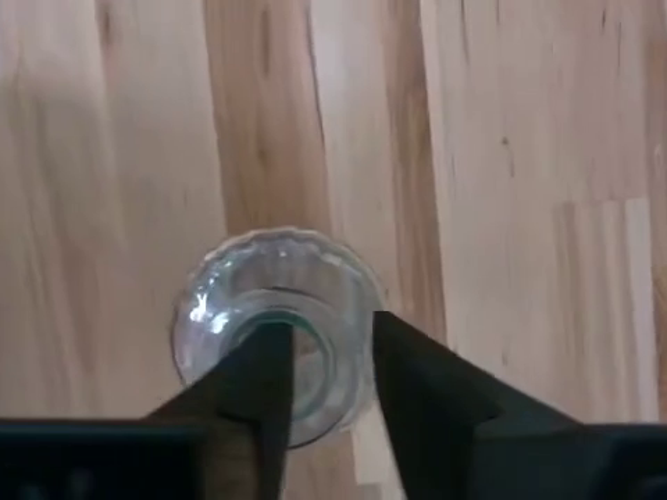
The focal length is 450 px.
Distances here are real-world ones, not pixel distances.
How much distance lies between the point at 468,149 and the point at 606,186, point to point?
around 5.5 cm
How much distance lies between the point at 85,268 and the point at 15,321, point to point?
around 3.5 cm
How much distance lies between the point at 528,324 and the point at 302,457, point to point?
around 10.5 cm
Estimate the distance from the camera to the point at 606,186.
around 17.8 cm
